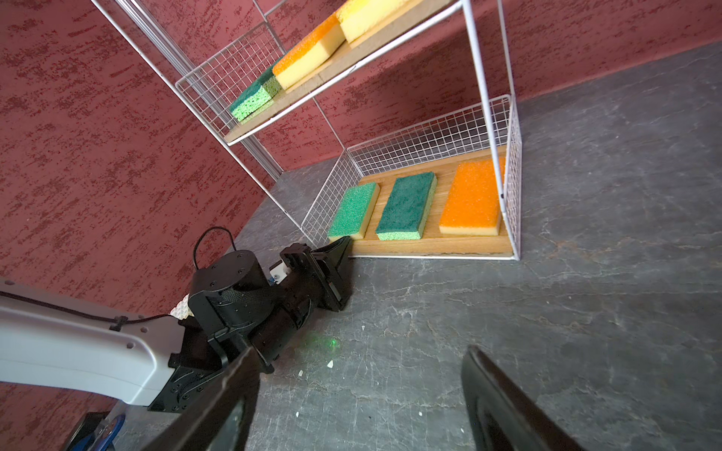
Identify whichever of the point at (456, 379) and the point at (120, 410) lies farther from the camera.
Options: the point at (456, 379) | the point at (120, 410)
the point at (120, 410)
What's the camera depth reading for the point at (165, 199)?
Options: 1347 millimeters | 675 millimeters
675 millimeters
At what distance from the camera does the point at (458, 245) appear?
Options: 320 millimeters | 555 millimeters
320 millimeters
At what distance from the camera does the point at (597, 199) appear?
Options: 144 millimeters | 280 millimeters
280 millimeters
